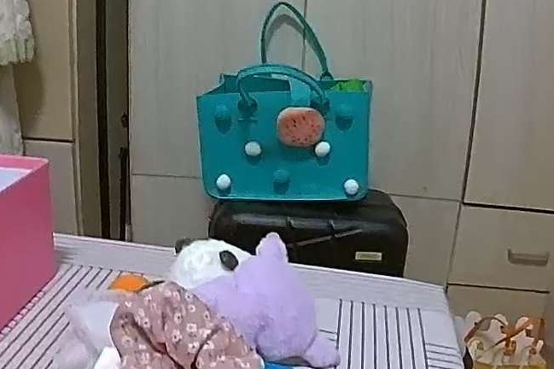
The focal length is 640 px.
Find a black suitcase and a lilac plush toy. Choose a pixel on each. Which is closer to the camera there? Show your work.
Black suitcase: pixel (364, 236), depth ≈ 106.7 cm
Lilac plush toy: pixel (260, 297), depth ≈ 42.7 cm
Depths: 42.7 < 106.7
Closer to the camera: lilac plush toy
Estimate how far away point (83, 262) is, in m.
0.599
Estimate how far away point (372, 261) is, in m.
1.079
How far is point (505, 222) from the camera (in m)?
1.224
